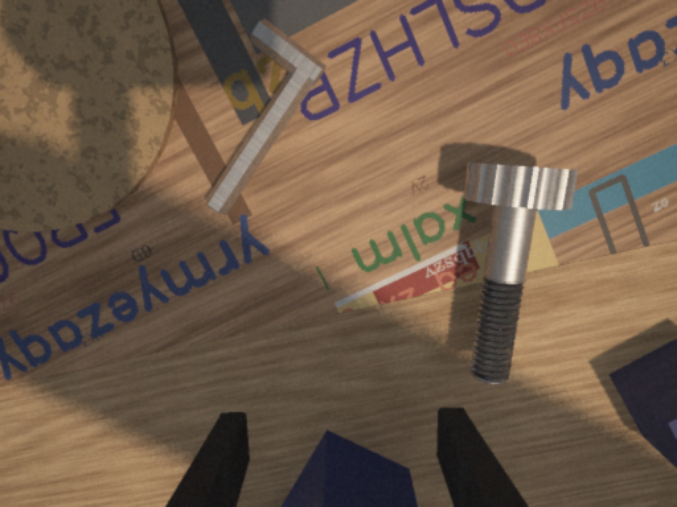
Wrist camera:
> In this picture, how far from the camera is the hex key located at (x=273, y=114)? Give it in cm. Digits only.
12.9
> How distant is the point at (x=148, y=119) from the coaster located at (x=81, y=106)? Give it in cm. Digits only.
2.0
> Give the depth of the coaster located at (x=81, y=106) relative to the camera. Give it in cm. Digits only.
13.1
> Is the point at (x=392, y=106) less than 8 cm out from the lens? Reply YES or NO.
NO
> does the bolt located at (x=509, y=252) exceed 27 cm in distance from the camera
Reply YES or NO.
NO
